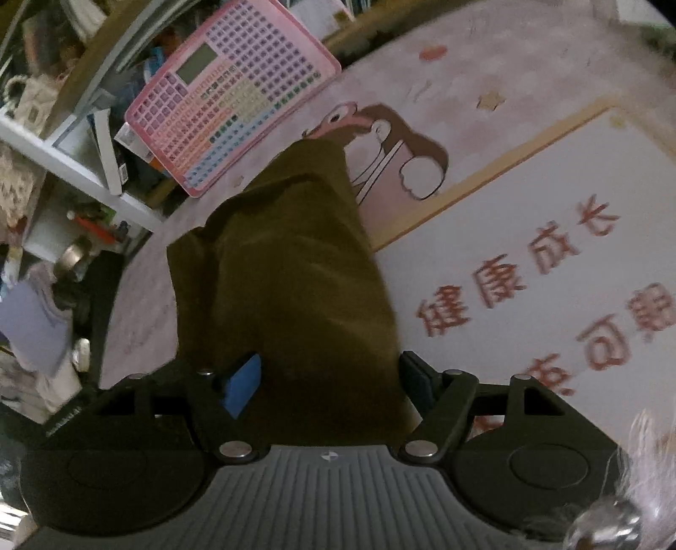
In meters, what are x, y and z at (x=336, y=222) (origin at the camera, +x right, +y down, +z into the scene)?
(0.005, -0.031, 0.161)

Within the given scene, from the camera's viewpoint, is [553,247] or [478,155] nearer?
[553,247]

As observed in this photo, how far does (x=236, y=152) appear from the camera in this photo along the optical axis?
44.0 centimetres

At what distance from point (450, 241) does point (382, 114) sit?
0.172 meters

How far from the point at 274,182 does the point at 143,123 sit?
0.411 m

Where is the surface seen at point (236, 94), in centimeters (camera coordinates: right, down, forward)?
(-13.4, -27.7, 39.5)

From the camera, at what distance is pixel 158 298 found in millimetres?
426

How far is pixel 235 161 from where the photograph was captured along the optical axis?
448 mm

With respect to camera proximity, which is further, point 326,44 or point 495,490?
point 326,44

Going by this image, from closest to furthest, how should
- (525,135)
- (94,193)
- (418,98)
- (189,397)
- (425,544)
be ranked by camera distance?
(425,544)
(189,397)
(525,135)
(418,98)
(94,193)

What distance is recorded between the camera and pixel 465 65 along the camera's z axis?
0.790 feet

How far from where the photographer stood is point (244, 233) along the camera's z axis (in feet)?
0.589

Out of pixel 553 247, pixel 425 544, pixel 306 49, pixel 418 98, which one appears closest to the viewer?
pixel 425 544

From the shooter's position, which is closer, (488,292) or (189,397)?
(189,397)

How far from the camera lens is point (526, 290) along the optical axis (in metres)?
0.143

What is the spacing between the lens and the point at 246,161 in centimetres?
42.5

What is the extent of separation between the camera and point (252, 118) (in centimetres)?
41.4

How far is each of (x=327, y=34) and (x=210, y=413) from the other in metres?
0.517

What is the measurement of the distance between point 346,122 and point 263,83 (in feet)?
0.582

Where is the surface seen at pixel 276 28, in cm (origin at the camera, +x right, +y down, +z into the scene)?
(-7.3, -36.3, 34.3)

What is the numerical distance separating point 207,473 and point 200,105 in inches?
19.62

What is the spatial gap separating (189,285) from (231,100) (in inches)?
13.33

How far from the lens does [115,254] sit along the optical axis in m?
0.660
